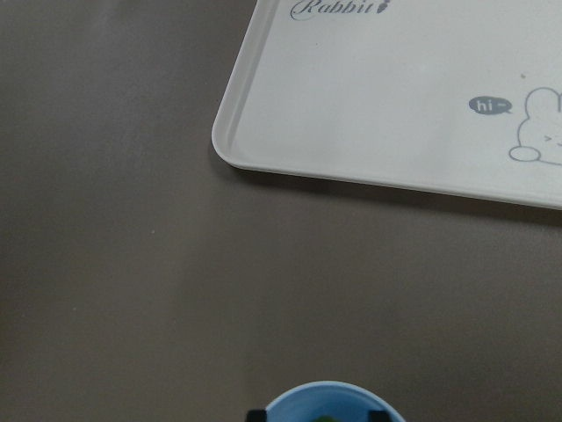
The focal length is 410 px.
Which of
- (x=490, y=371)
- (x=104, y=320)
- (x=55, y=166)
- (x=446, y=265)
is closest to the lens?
(x=490, y=371)

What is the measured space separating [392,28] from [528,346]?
0.260 m

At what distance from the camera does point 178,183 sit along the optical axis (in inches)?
12.92

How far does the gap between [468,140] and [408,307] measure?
127 mm

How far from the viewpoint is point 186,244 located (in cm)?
30.5

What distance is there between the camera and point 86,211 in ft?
1.104

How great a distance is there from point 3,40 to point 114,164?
0.824ft

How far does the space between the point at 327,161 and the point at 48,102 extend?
0.943 feet

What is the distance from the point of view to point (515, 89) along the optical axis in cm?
29.5

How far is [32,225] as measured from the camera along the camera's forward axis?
34.3 centimetres

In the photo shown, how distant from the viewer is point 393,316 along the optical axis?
25.4cm

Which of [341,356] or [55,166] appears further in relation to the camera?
[55,166]

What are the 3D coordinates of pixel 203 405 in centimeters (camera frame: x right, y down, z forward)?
(-5.0, 12.4, 25.8)

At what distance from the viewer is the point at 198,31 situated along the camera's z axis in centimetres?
39.1

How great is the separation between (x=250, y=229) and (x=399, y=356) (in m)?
0.131

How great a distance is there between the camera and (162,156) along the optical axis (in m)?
0.342

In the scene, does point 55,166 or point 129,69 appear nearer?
point 55,166

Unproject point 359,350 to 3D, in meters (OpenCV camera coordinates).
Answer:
(0.048, 0.087, 0.251)

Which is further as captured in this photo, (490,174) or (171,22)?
(171,22)

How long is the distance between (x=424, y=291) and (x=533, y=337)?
6.4 cm

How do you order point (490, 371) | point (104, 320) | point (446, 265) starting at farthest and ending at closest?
point (104, 320), point (446, 265), point (490, 371)

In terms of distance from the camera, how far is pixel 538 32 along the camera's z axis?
0.309 meters

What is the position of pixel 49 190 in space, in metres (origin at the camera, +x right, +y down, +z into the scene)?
(-0.203, -0.017, 0.354)
